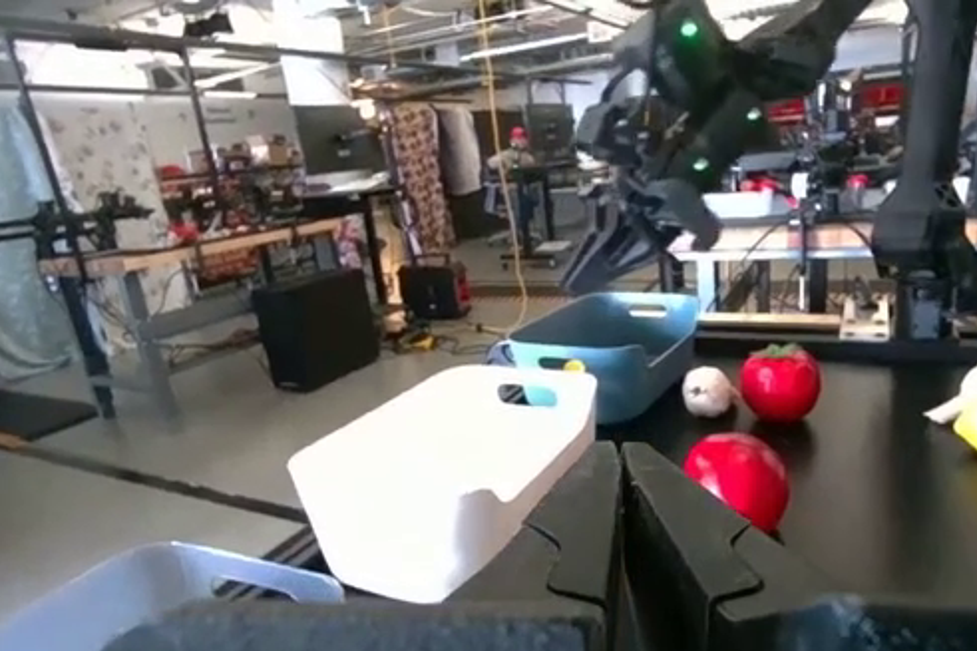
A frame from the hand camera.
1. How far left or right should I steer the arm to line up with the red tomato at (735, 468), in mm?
About 91 mm right.
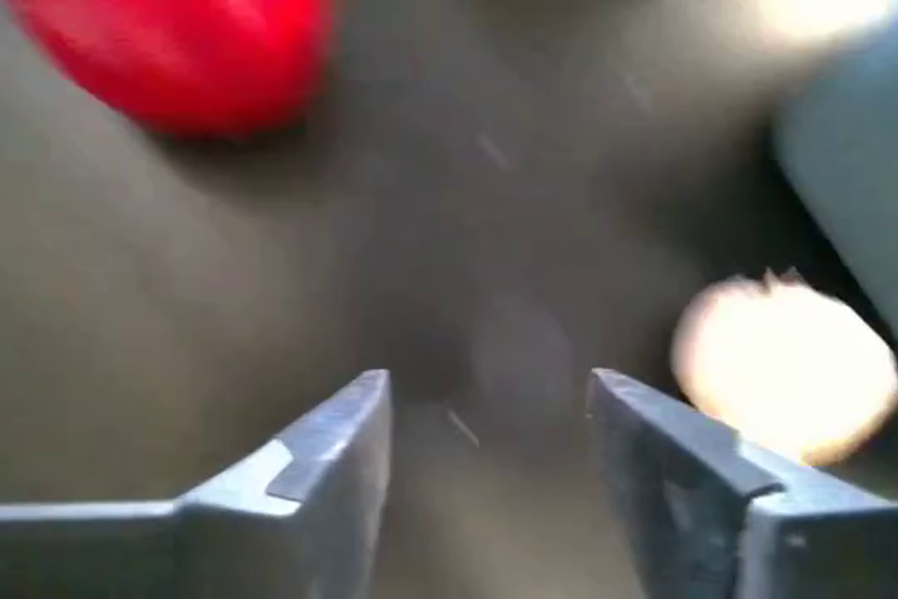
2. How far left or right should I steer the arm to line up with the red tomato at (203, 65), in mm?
About 63 mm left.
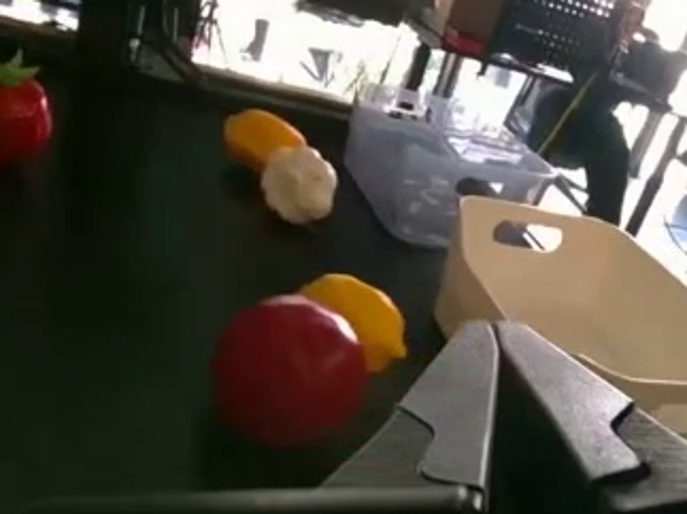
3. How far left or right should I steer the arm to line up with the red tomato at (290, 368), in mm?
About 72 mm left.
